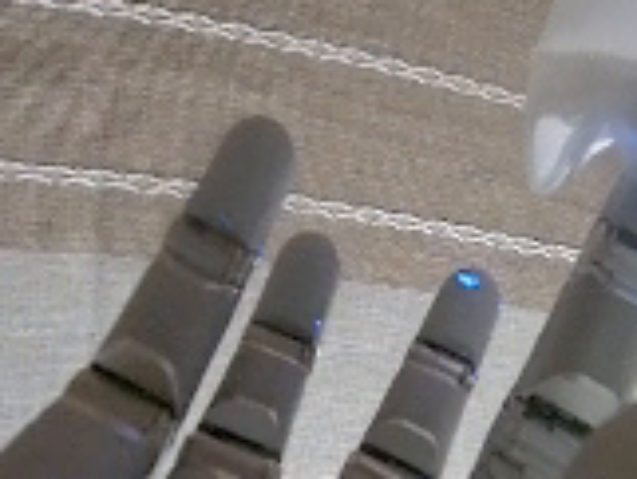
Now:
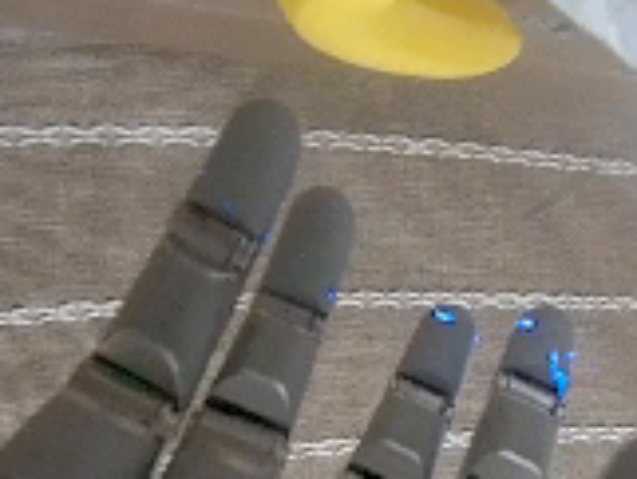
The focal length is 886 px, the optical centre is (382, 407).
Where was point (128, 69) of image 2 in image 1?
out of view
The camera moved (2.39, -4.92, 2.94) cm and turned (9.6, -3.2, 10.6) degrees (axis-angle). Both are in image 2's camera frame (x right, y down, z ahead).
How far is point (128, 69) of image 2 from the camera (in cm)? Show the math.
Match in image 1: out of view, so can't triangulate
Depth: about 57.8 cm
